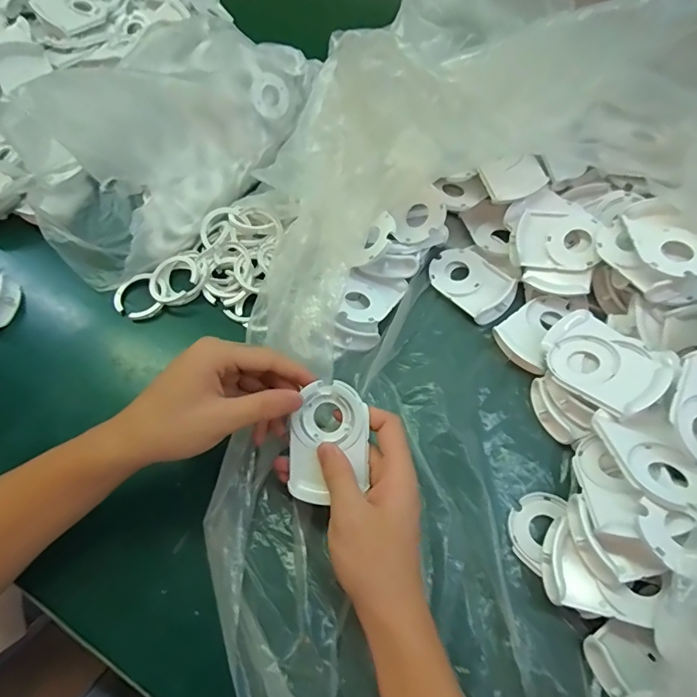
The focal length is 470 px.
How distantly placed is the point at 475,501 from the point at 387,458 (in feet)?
0.287

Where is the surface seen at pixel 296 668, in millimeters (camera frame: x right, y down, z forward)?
(-32, 197, 289)

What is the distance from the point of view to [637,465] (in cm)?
31.6

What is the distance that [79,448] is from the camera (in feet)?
0.970

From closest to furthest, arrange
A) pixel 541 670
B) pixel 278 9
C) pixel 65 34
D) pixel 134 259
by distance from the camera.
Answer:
1. pixel 541 670
2. pixel 134 259
3. pixel 65 34
4. pixel 278 9

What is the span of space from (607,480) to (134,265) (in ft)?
1.431

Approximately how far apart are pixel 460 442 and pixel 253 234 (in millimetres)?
288

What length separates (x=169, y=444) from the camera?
0.965 ft

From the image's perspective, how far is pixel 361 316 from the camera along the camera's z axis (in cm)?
41.2

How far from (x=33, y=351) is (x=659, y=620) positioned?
0.528 metres

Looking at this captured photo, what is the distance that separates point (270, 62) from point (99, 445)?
455 mm

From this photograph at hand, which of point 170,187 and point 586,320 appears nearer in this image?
point 586,320

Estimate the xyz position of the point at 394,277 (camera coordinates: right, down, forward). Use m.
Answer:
(0.043, -0.067, 0.444)

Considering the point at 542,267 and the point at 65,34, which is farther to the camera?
the point at 65,34

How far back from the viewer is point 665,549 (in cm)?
27.7

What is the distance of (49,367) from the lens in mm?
425

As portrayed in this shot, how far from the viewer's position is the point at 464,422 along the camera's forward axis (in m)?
0.376

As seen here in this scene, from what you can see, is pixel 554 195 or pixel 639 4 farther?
pixel 554 195

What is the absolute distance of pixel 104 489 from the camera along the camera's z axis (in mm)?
309

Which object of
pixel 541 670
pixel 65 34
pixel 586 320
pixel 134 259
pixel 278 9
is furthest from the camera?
pixel 278 9

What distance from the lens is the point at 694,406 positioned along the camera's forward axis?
321mm

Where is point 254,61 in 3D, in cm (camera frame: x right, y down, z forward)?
(-10.4, -31.7, 51.7)

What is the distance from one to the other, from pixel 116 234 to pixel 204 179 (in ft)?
0.361
